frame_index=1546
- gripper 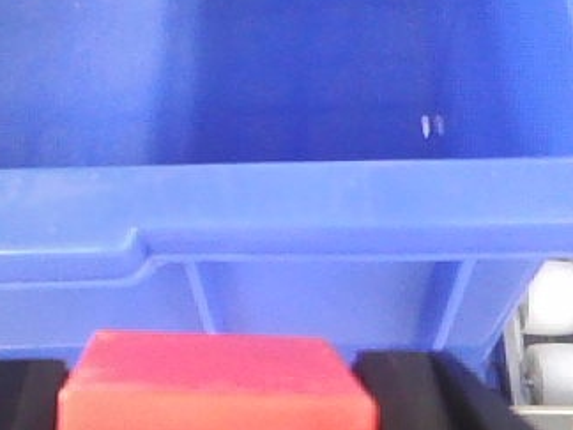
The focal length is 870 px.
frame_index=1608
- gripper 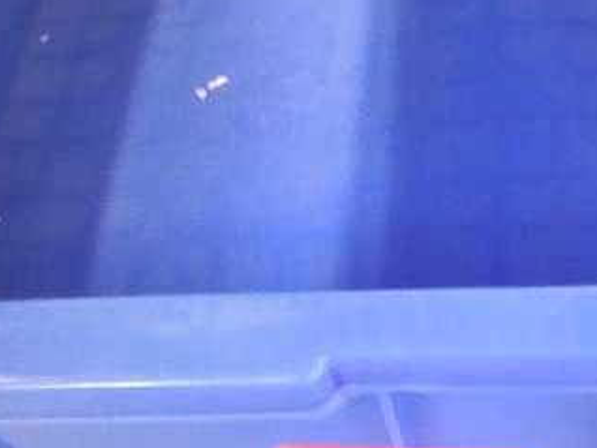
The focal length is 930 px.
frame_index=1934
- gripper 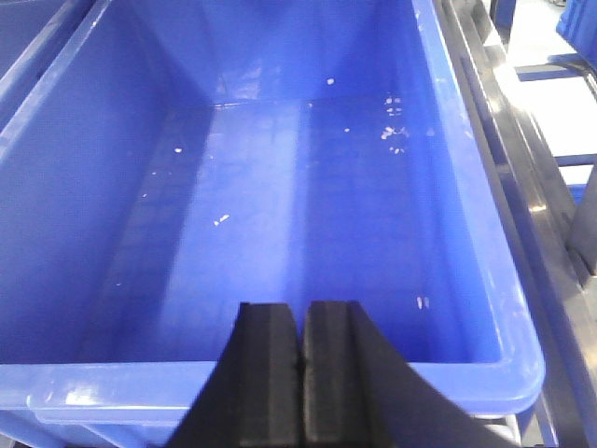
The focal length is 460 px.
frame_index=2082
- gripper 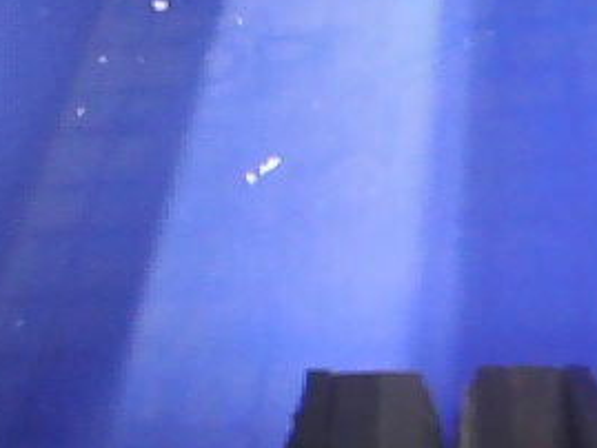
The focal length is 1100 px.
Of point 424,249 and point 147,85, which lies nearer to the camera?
Point 424,249.

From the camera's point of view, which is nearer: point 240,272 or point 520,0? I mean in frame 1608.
Point 240,272.

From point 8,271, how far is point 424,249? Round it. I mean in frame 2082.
18 centimetres.

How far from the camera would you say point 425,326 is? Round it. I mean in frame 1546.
27 centimetres.

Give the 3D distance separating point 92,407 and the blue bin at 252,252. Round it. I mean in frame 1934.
27 centimetres.

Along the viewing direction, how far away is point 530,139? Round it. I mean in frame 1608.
43 centimetres.

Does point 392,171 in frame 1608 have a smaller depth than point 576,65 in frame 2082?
Yes.

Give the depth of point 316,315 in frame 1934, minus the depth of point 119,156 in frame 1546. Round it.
-30 centimetres.

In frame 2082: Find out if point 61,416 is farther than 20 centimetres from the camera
Yes.

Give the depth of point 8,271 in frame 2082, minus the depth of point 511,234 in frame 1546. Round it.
32 centimetres.

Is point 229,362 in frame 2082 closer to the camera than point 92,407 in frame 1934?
No.

